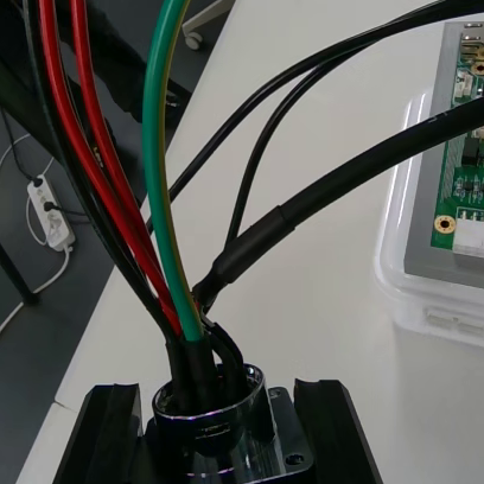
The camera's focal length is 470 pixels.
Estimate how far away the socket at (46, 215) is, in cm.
150.0
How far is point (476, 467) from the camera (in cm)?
27.9
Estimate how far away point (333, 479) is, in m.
0.077
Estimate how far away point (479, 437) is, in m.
0.286
